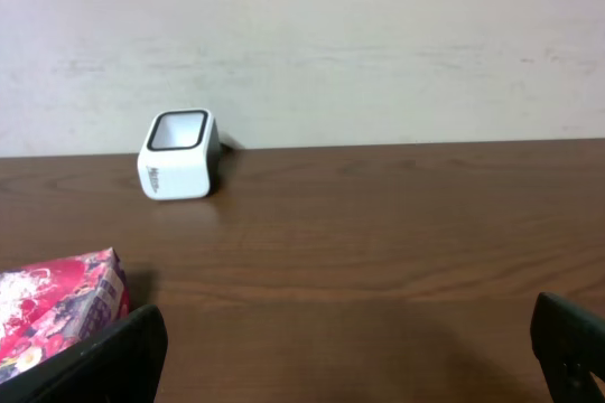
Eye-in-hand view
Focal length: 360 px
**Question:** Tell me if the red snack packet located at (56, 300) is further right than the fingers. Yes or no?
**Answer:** no

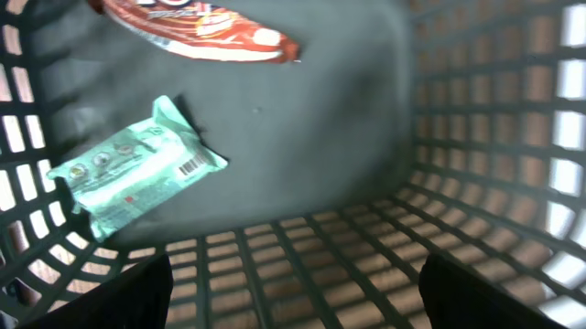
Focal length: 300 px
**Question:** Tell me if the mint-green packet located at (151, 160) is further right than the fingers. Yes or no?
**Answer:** no

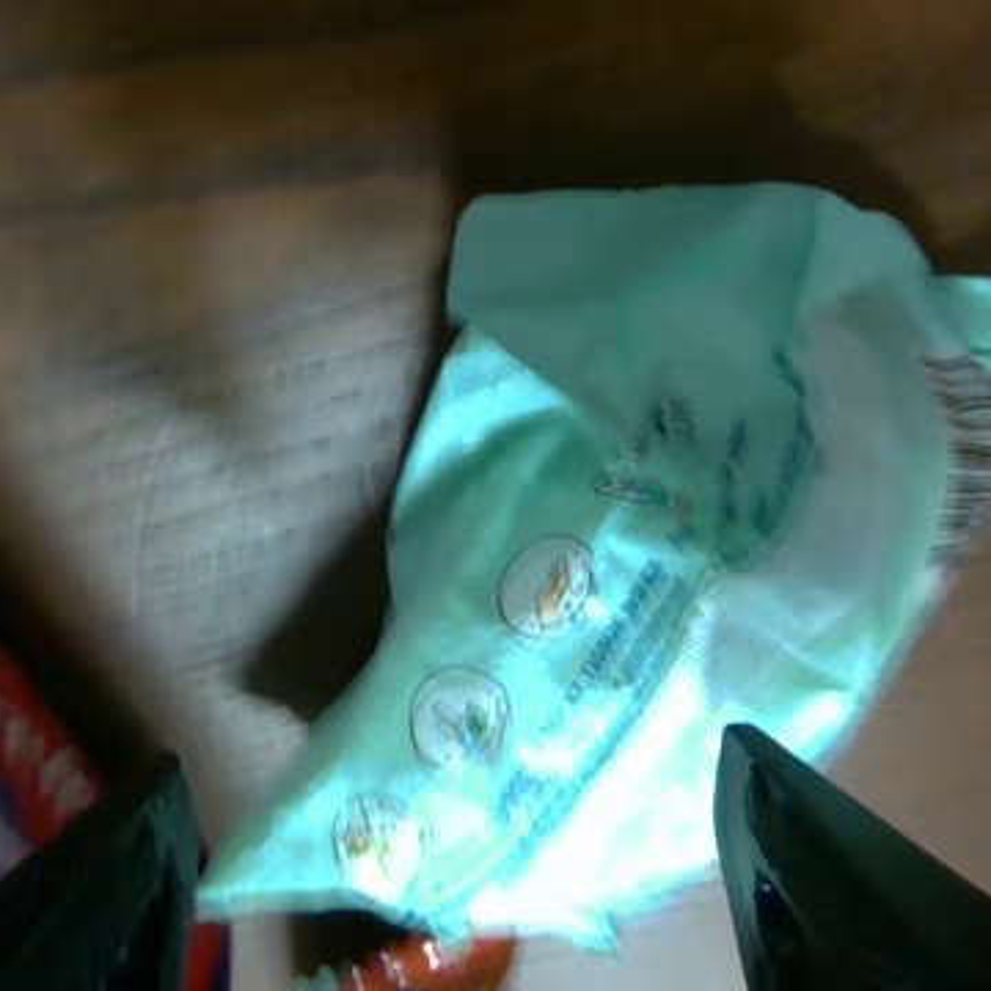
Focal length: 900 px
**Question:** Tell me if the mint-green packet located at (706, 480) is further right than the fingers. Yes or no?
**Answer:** yes

